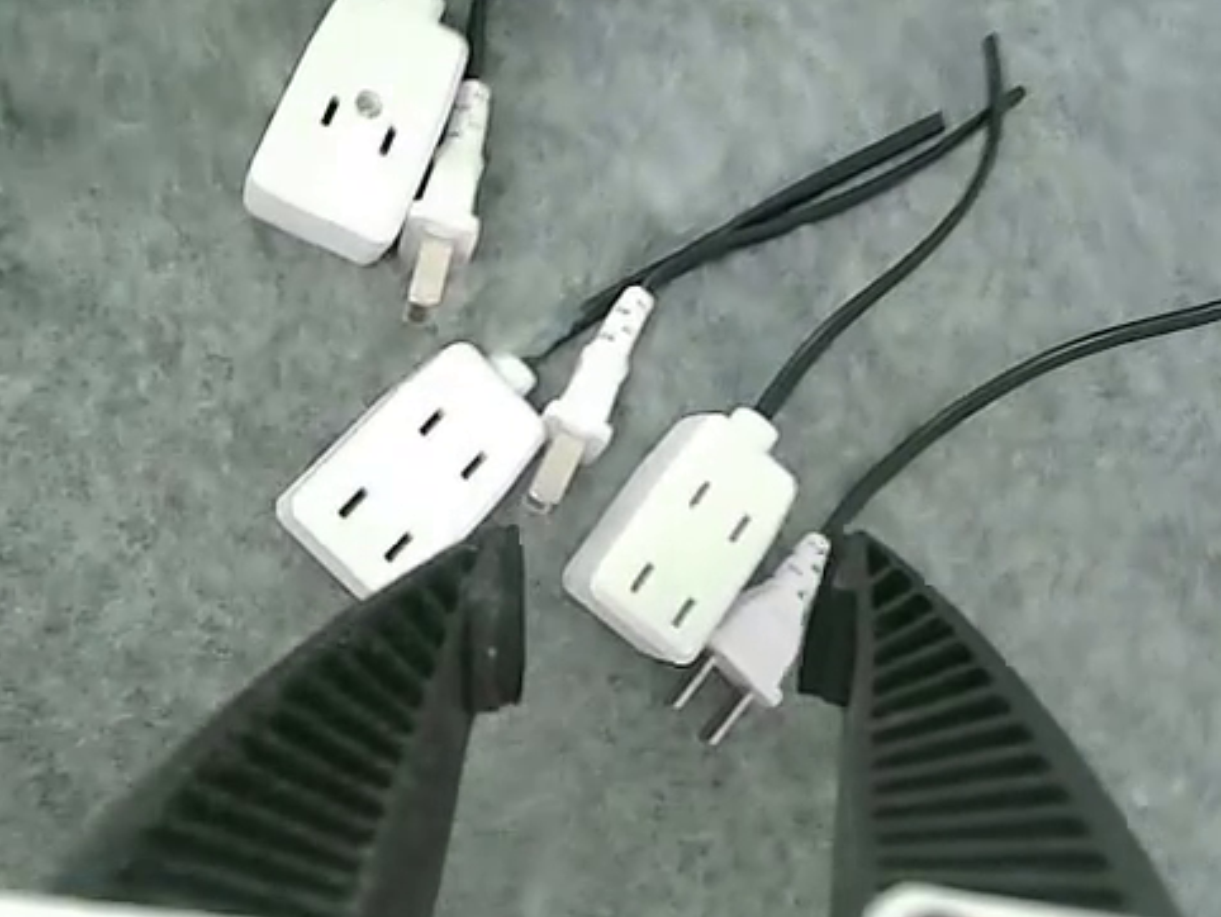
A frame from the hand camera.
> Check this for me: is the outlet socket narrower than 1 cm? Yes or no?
No.
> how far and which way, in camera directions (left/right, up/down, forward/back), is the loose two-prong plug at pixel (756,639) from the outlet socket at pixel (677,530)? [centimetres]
Right 1.7 cm, down 2.5 cm and forward 1.2 cm.
